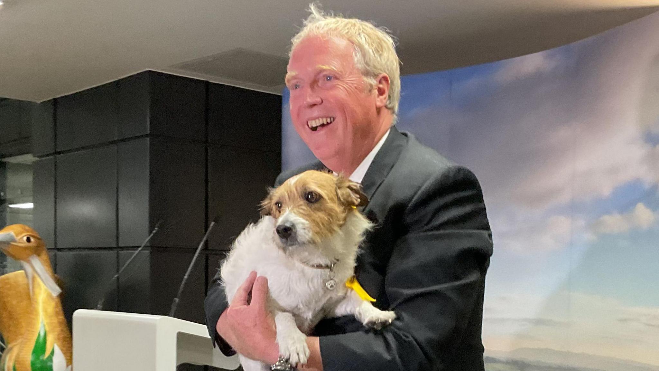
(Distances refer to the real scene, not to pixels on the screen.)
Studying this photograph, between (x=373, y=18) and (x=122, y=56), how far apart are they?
162 cm

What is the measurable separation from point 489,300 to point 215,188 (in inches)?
80.3

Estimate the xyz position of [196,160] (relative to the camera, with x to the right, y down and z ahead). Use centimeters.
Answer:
(-92, -18, 450)

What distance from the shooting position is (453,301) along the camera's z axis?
1.12 metres

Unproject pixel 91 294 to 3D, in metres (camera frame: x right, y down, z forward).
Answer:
(-1.70, 0.78, 4.64)

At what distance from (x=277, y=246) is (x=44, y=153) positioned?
453 centimetres

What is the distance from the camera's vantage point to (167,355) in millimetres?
2238

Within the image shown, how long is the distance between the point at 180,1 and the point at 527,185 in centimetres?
201

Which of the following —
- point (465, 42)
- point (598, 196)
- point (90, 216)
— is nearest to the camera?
point (598, 196)

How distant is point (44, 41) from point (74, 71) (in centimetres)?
66

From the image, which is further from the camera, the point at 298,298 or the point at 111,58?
the point at 111,58

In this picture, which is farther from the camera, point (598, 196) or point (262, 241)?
point (598, 196)

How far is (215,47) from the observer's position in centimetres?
381

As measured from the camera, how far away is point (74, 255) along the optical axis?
15.7 feet

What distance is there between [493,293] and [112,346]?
6.90 feet

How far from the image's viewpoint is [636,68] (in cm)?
307

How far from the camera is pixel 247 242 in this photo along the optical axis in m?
1.31

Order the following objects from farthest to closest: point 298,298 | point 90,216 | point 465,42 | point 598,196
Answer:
point 90,216, point 465,42, point 598,196, point 298,298

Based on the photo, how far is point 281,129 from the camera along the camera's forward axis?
4.73 meters

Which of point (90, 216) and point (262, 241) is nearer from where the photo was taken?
point (262, 241)

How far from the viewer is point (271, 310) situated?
1.17m

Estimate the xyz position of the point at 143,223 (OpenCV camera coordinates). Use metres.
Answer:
(-1.23, 0.25, 4.27)

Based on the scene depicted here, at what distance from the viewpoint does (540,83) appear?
3.47 metres
